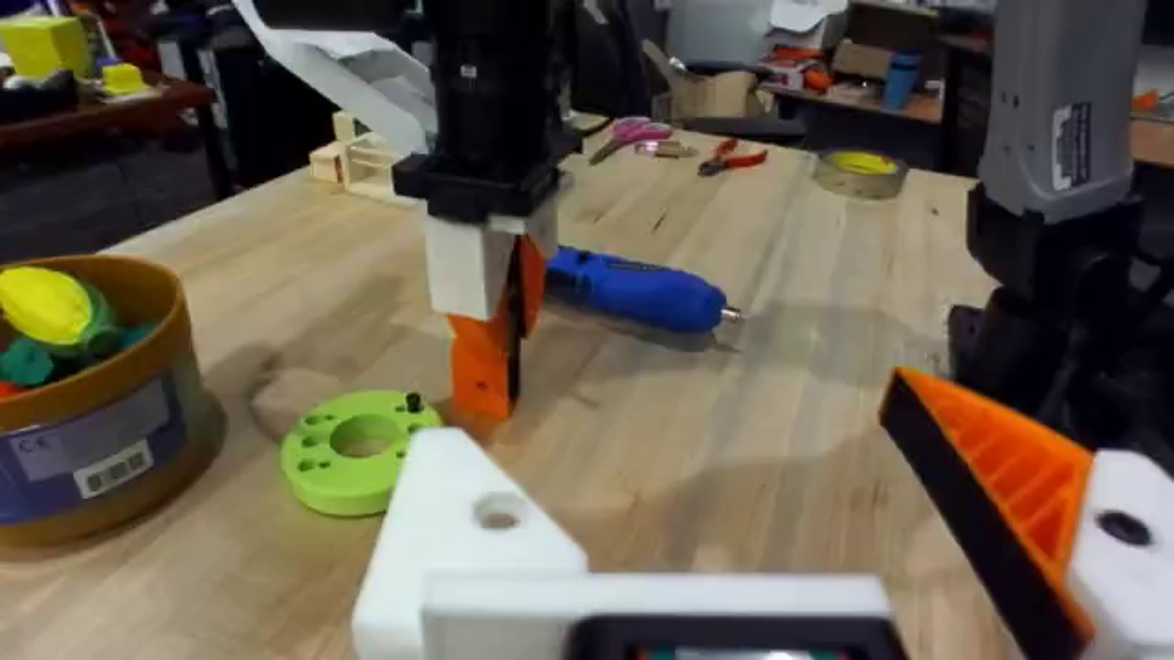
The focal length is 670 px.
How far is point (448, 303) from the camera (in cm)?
35.0
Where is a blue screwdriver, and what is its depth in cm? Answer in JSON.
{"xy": [657, 296], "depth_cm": 50.1}
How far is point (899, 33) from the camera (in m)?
2.308
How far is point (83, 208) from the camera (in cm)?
267.3
